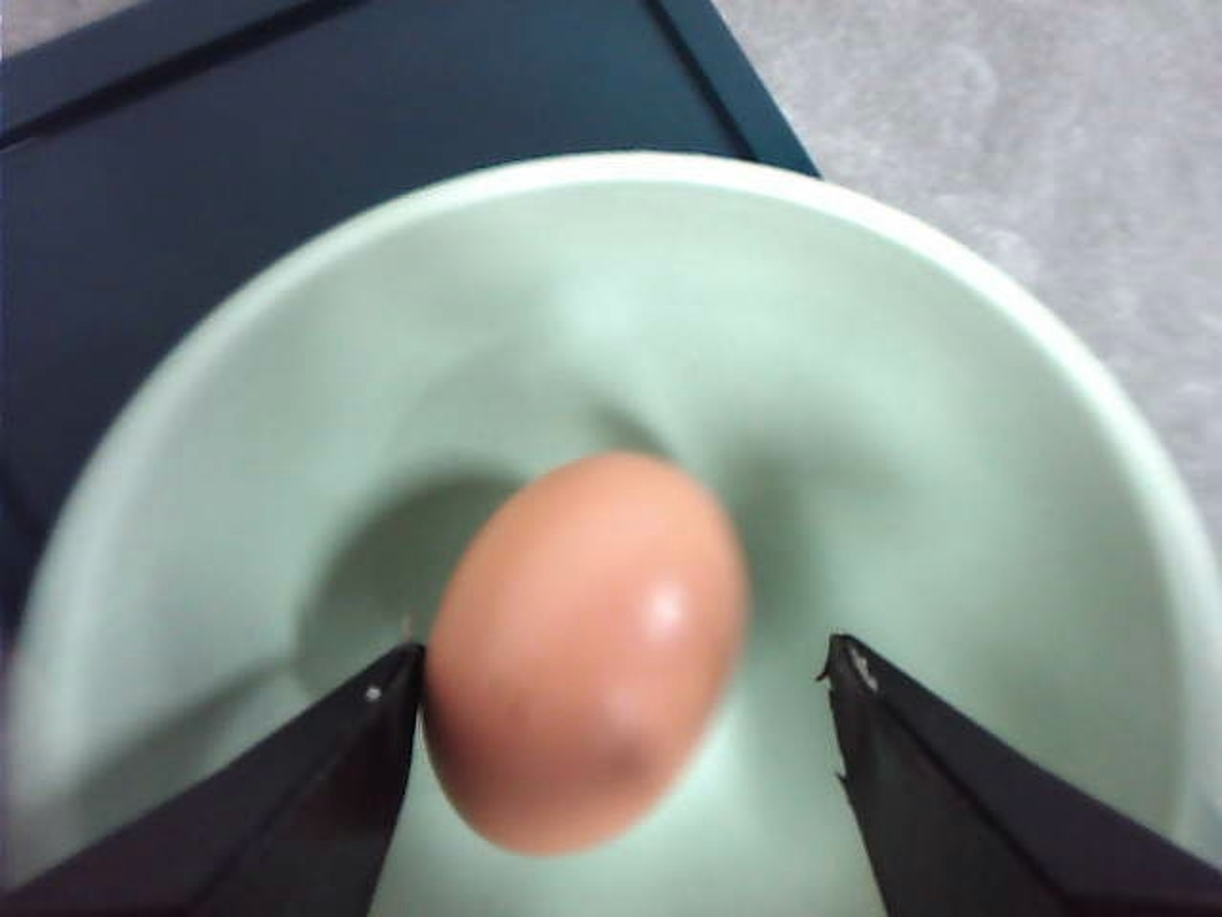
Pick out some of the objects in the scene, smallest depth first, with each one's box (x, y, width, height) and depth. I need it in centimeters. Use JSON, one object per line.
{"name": "brown egg", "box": [426, 453, 322, 401], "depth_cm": 10.4}
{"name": "light green bowl", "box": [10, 153, 1212, 764], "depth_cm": 13.7}
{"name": "dark blue tray", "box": [0, 0, 815, 623], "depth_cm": 15.3}

